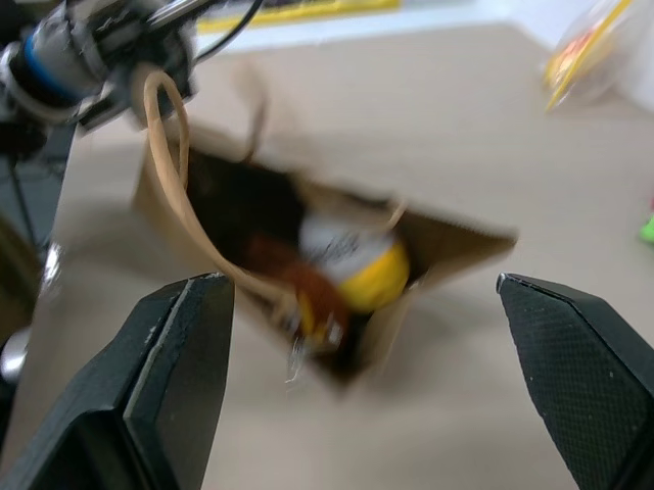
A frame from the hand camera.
Can you tell if the point at <600, 346> is closer to the camera than the point at <71, 27>?
Answer:
Yep.
Please tell me the depth of the point at <601, 33> as seen from the camera. Tell me briefly.
Answer:
I'd estimate 51.0 cm.
What is the depth separation between the point at <615, 384> and the point at <84, 30>, the farther of the two? Tell me briefly.
Answer:
19.1 cm more distance.
Judging by depth only, is the point at <549, 386> nearer to the viewer than the point at <302, 137>?
Answer:
Yep.
